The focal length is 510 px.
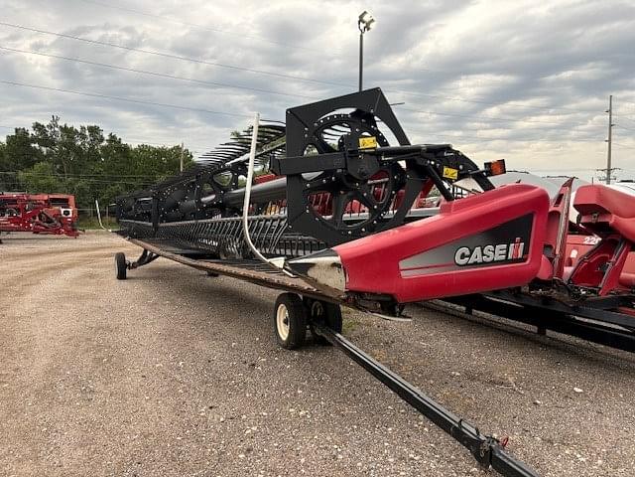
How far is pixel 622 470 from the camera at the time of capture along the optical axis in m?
2.58

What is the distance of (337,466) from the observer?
2604 mm

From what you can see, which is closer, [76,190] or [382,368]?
[382,368]

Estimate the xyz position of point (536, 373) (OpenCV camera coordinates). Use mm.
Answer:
(1755, 1078, 4086)

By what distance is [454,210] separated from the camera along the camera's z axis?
3.08 meters

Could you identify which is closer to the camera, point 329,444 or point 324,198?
point 329,444

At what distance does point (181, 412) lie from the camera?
10.7 feet

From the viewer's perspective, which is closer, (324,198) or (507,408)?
(507,408)

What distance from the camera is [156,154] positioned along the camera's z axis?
220 feet

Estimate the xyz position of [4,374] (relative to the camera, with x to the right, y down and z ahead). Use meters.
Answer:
(-2.46, 1.07, 4.01)

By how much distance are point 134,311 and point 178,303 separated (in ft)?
2.44

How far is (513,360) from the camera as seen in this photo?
4.43m

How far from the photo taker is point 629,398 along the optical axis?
11.7ft

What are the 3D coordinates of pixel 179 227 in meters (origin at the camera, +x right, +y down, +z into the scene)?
(-2.46, -0.20, 9.06)

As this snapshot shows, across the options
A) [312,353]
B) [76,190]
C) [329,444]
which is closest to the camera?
[329,444]

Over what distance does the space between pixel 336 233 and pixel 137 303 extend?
4314mm

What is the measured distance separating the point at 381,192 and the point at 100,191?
57.2 m

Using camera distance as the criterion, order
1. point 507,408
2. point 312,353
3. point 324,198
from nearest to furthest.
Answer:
point 507,408
point 312,353
point 324,198

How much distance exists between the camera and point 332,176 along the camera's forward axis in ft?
12.4

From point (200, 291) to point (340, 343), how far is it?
5.10m

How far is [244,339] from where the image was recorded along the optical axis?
5.07 meters

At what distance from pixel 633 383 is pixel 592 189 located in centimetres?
152

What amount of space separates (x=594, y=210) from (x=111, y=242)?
70.8 ft
